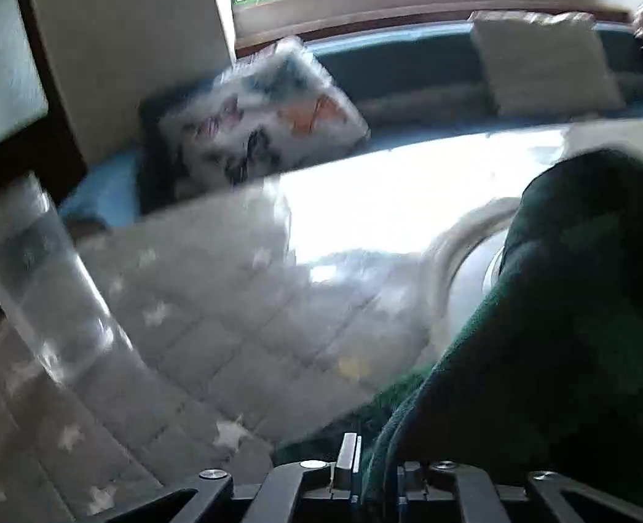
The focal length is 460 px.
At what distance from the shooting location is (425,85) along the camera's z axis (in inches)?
68.42

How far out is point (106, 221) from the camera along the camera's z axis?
1.206 m

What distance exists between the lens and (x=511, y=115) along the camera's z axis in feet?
5.438

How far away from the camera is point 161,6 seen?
1613 mm

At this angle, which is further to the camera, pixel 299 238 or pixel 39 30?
pixel 39 30

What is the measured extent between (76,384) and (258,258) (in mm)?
183

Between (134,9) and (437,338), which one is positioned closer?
(437,338)

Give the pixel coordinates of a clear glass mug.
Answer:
[34,282]

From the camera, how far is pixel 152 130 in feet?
5.568

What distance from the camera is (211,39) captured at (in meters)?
1.725

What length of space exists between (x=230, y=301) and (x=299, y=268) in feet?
0.195

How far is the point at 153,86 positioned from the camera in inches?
69.91

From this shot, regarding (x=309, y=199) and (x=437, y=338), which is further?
(x=309, y=199)

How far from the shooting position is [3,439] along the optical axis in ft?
0.891

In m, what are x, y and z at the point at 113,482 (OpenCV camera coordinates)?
(-0.123, 0.119, 0.221)

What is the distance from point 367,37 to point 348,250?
1.691m

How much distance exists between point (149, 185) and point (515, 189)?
4.779ft

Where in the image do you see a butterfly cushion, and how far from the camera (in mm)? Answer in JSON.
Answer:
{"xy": [260, 116], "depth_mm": 1484}

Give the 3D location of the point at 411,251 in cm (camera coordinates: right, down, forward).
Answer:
(6.8, -0.8, 34.3)
